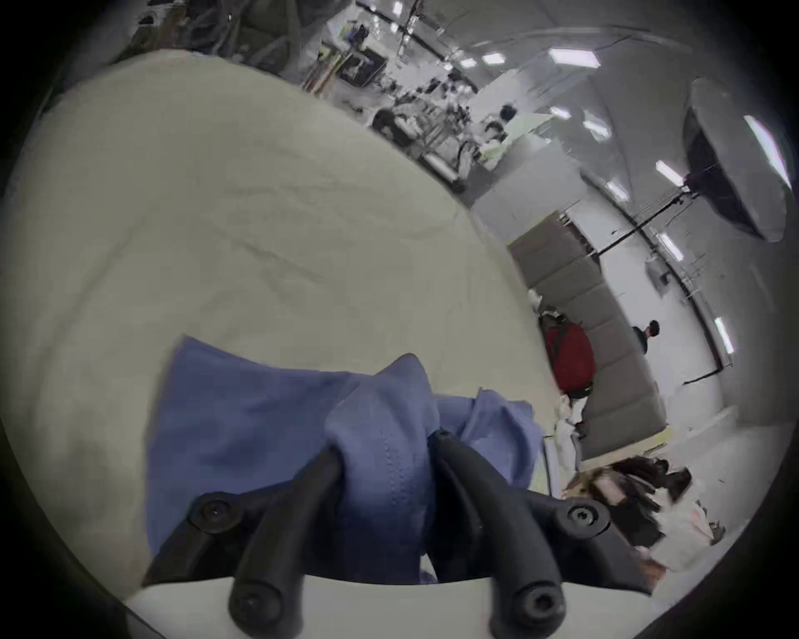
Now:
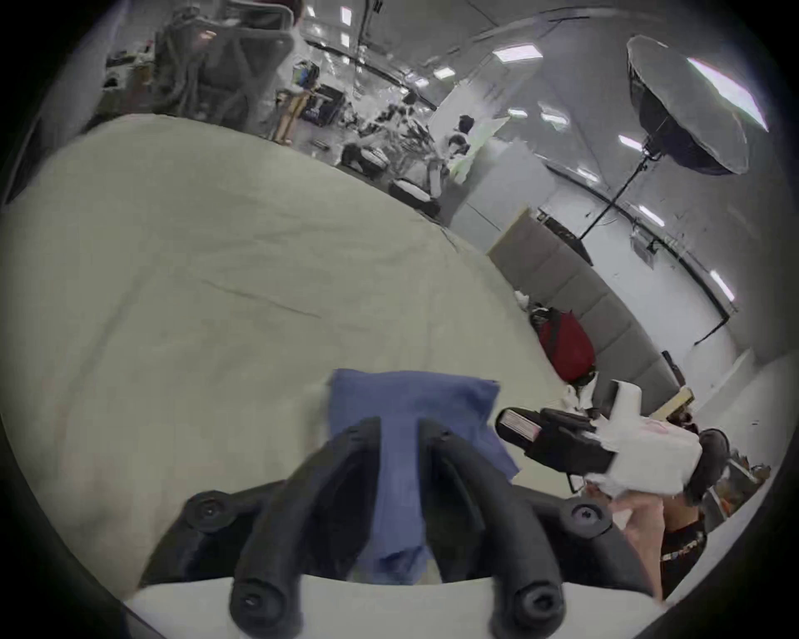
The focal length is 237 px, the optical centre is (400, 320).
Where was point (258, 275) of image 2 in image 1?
[275, 231]
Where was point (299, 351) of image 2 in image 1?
[310, 324]
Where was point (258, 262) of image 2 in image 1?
[276, 216]
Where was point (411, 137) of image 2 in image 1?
[449, 114]
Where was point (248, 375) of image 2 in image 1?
[250, 346]
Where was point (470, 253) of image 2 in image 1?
[492, 242]
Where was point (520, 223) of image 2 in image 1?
[546, 223]
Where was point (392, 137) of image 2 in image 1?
[428, 110]
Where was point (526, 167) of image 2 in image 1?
[560, 168]
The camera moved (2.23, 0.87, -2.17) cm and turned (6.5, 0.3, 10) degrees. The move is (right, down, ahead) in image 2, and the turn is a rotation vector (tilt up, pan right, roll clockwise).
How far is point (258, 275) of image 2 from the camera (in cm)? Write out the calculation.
In image 1: (275, 231)
Lens distortion: too large to triangulate
Depth ≈ 25.1 cm
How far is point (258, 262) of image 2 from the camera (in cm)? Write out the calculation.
In image 1: (276, 216)
Lens distortion: too large to triangulate
Depth ≈ 26.3 cm
